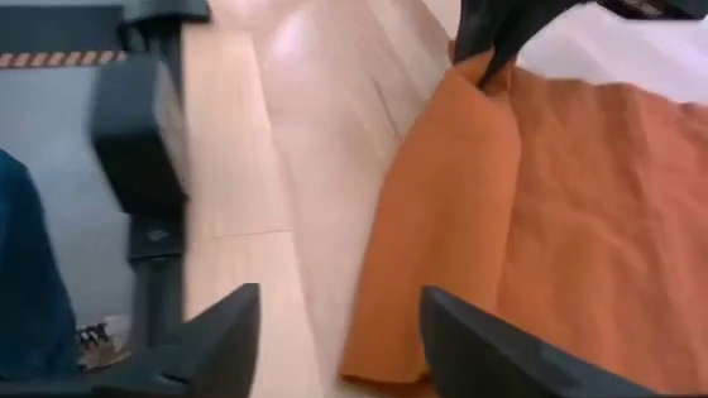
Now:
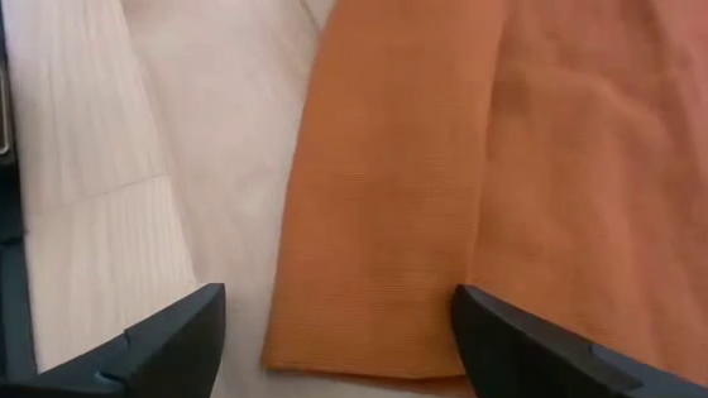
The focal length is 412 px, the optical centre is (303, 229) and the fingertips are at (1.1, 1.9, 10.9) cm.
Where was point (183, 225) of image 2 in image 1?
[299, 268]
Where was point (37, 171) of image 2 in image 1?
[199, 211]
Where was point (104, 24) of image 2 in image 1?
[253, 116]
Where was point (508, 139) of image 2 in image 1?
[524, 252]
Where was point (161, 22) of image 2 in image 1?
[294, 126]
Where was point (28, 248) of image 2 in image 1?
[185, 263]
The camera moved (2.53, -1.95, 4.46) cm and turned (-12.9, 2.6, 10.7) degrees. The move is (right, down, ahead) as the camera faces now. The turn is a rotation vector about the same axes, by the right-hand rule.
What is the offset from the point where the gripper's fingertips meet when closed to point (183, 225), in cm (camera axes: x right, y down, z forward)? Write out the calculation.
Same point in image 1: (299, 268)
Lens distortion: small
Corrected for the turn = (299, 268) rotated by (12.9, -2.6, -10.7) degrees = (279, 177)
Parallax in x = 279 - 183 = 96 px
Pixels from centre = 279 - 303 = -24 px
Depth = (focal length * move right - pixels from centre * move ahead) / parallax = (412 * 2.53 - (-24) * 4.46) / 96 = (1042.36 - (-107.04)) / 96 = 1149.4 / 96 = 12.0 cm
Right of the camera = (x - centre x) * depth / focal length = (183 - 303) * 12.0 / 412 = -3.5 cm
Down from the camera = (y - centre y) * depth / focal length = (225 - 229) * 12.0 / 412 = -0.1 cm
From the fingertips = (right, down, depth) - fingertips = (-3.5, -0.1, 12.0) - (1.1, 1.9, 10.9) = (-4.6, -2.0, 1.1) cm
Would the fingertips close on that exact spot? no
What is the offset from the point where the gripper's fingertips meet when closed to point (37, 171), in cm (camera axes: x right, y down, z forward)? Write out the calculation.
Same point in image 1: (199, 211)
Lens distortion: small
Corrected for the turn = (199, 211) rotated by (12.9, -2.6, -10.7) degrees = (165, 138)
Parallax in x = 165 - 37 = 128 px
Pixels from centre = 165 - 303 = -138 px
Depth = (focal length * move right - pixels from centre * move ahead) / parallax = (412 * 2.53 - (-138) * 4.46) / 128 = (1042.36 - (-615.48)) / 128 = 1657.84 / 128 = 13.0 cm
Right of the camera = (x - centre x) * depth / focal length = (37 - 303) * 13.0 / 412 = -8.4 cm
Down from the camera = (y - centre y) * depth / focal length = (171 - 229) * 13.0 / 412 = -1.8 cm
From the fingertips = (right, down, depth) - fingertips = (-8.4, -1.8, 13.0) - (1.1, 1.9, 10.9) = (-9.5, -3.7, 2.1) cm
Would the fingertips close on that exact spot? no
